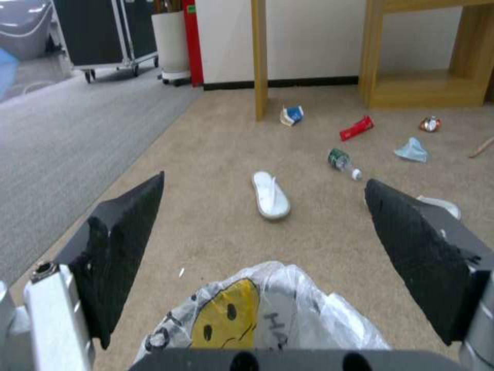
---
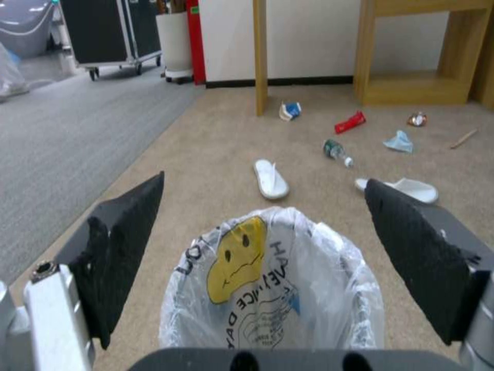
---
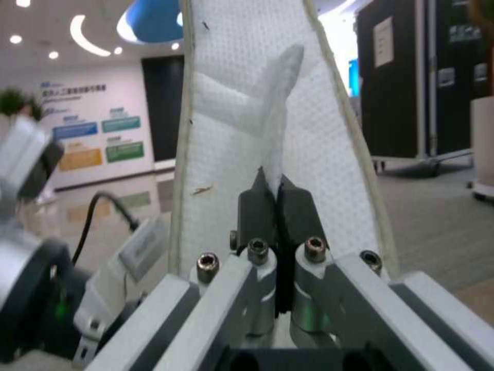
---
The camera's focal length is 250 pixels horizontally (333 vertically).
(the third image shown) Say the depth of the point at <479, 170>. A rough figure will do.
Approx. 1.4 meters.
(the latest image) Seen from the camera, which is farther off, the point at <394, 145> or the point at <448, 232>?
The point at <394, 145>.
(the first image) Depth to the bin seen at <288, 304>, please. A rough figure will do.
Approx. 0.3 meters.
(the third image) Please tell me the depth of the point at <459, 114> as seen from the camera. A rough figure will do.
Approx. 2.1 meters.
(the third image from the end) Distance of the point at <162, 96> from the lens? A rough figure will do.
Approx. 2.2 meters.
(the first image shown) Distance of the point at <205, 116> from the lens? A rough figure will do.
Approx. 1.6 meters.
